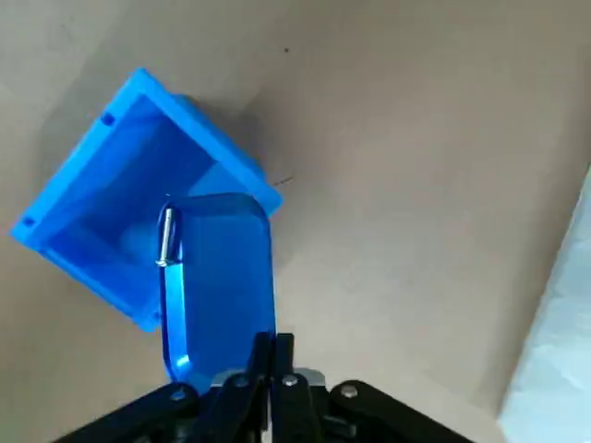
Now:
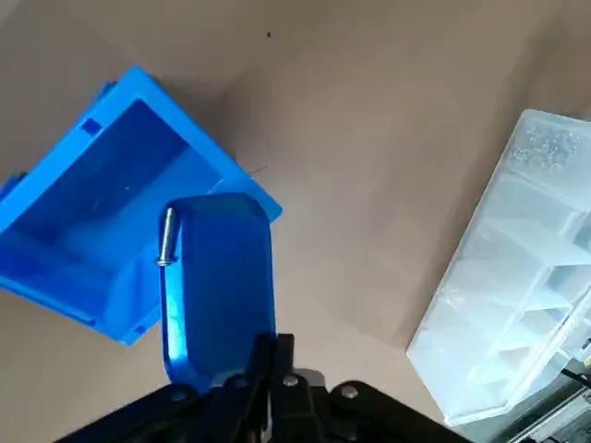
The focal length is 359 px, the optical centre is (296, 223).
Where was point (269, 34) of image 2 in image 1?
[286, 50]
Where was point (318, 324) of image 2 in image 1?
[371, 362]
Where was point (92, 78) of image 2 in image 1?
hidden
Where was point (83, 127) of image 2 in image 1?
[103, 121]
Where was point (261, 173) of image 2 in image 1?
[288, 183]
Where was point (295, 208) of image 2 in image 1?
[330, 221]
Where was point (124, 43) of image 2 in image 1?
[166, 73]
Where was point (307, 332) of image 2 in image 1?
[360, 371]
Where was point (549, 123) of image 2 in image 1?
out of view
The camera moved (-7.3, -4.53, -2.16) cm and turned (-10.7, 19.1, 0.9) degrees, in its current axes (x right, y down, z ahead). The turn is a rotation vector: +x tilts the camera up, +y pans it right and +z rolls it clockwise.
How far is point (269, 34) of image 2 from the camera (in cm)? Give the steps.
Same point in image 1: (286, 50)
Lens distortion: small
With the camera's turn undone = (286, 50) rotated by (10.7, -19.1, -0.9) degrees = (146, -59)
Parallax in x = 146 - 269 = -123 px
Pixels from centre = 146 - 296 = -150 px
Depth = (focal length × move right - pixels from centre × move ahead) / parallax = (359 × (-7.3) - (-150) × (-2.16)) / (-123) = (-2620.7 - 324) / (-123) = -2944.7 / (-123) = 23.9 cm
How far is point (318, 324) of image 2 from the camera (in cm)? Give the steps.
Same point in image 1: (371, 362)
Lens distortion: small
With the camera's turn undone = (371, 362) rotated by (10.7, -19.1, -0.9) degrees = (250, 287)
Parallax in x = 250 - 318 = -68 px
Pixels from centre = 250 - 296 = -46 px
Depth = (focal length × move right - pixels from centre × move ahead) / parallax = (359 × (-7.3) - (-46) × (-2.16)) / (-68) = (-2620.7 - 99.36) / (-68) = -2720.06 / (-68) = 40.0 cm
